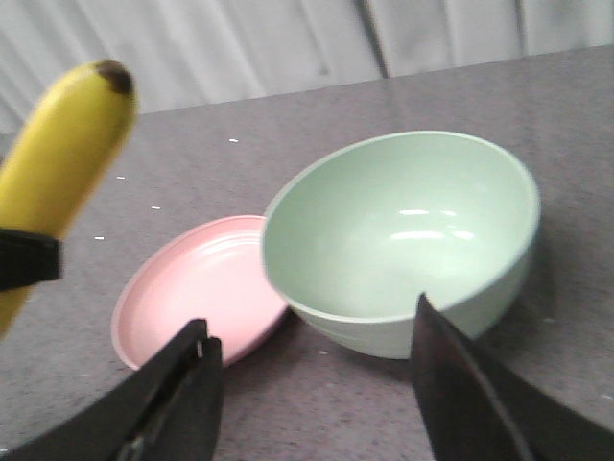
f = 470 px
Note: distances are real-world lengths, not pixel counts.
distance point (118, 252) to point (526, 297):
48.0 centimetres
point (212, 70) z-depth:
85.5 centimetres
nearer to lens (point (526, 297) / point (293, 108)):
point (526, 297)
camera depth of point (439, 175):
40.4 centimetres
depth reading for point (587, 219):
40.0 centimetres
larger camera distance point (563, 257) or point (118, 252):
point (118, 252)
distance point (212, 70) to point (293, 108):
18.9 centimetres
est. distance point (563, 257) to point (587, 219):
4.9 centimetres
